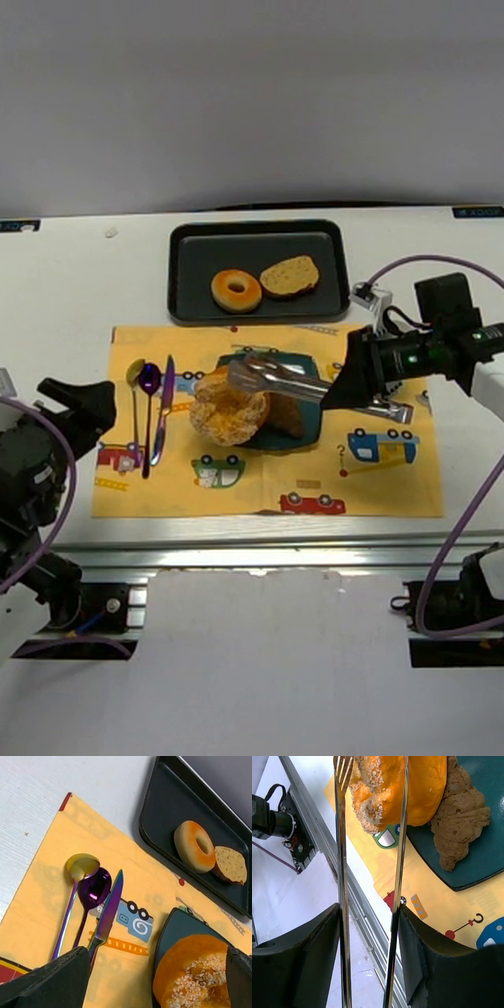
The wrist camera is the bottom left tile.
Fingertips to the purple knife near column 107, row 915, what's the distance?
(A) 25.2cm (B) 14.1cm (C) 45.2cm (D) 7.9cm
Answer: (A) 25.2cm
